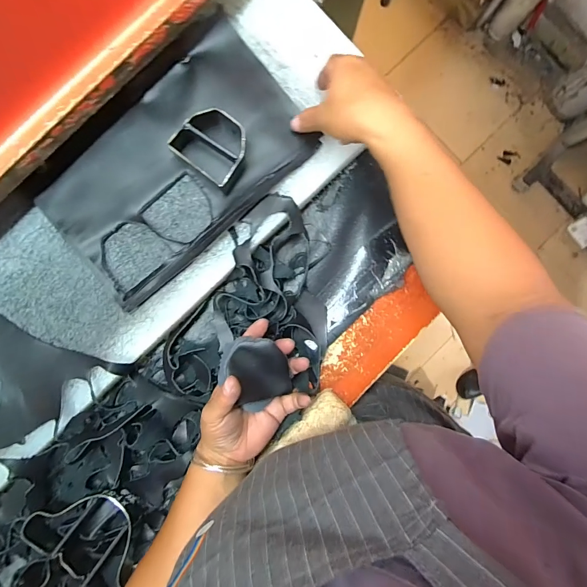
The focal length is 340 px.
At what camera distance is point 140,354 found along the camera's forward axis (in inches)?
15.60

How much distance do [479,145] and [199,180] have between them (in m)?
1.514

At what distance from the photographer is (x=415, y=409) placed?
0.479m

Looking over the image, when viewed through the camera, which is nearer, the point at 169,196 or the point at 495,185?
the point at 169,196

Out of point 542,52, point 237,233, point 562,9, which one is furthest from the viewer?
point 542,52

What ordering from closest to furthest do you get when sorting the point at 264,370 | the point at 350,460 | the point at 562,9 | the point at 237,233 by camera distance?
the point at 350,460
the point at 264,370
the point at 237,233
the point at 562,9

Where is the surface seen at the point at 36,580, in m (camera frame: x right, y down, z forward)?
(-0.277, 0.309, 0.370)

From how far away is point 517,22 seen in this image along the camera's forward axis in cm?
142.6

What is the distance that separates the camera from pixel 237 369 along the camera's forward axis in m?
0.358

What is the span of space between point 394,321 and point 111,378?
346 millimetres

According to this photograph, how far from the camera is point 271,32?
406 millimetres

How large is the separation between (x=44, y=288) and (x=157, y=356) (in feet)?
0.478

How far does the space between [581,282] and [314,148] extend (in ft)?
5.187

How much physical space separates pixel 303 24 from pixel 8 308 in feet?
1.552

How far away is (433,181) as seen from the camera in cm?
29.6

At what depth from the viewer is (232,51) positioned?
1.299 feet

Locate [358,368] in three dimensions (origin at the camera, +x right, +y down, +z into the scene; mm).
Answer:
(81, 92, 425)

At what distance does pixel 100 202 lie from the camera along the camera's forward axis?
1.256 ft

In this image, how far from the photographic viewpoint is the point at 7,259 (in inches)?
15.08

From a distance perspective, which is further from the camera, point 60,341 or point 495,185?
point 495,185

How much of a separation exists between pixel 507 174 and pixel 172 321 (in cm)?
163.5

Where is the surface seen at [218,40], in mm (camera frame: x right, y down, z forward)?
(-86, -290, 394)
